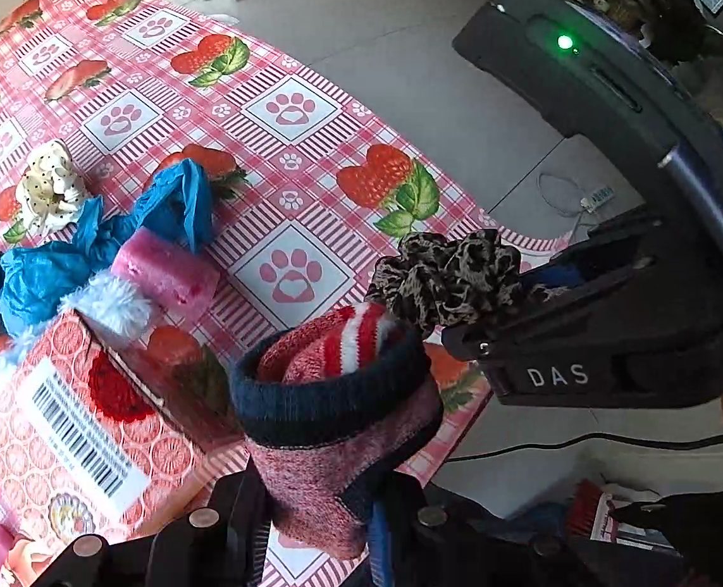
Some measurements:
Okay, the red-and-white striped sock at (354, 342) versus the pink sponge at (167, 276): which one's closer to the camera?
the red-and-white striped sock

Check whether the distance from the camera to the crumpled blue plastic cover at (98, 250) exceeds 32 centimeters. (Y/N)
N

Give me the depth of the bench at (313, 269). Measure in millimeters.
295 millimeters

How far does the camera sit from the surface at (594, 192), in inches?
45.8 inches

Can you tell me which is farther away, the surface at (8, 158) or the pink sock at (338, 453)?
the surface at (8, 158)

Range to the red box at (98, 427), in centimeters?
10.1 centimeters

